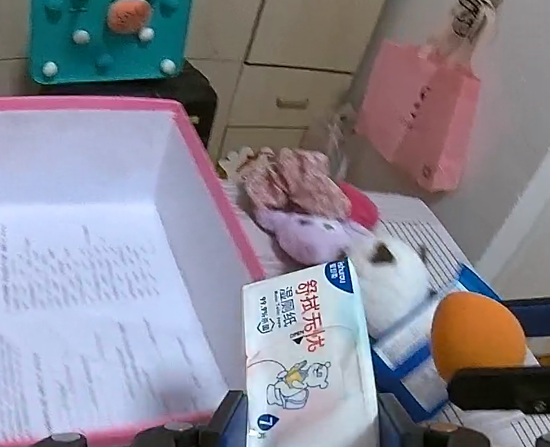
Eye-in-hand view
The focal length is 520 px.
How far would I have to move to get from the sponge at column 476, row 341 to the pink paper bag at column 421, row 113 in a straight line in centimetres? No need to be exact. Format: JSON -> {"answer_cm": 95}
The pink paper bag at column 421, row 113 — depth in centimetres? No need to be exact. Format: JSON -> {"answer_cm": 106}
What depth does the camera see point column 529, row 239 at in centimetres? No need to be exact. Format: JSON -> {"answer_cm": 101}
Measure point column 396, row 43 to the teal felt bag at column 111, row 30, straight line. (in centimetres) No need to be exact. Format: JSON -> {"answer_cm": 64}
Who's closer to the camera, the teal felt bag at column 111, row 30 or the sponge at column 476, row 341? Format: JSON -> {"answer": "sponge"}
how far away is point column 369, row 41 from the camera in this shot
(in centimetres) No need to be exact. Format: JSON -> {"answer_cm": 133}
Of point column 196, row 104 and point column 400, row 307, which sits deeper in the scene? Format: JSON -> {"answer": "point column 196, row 104"}
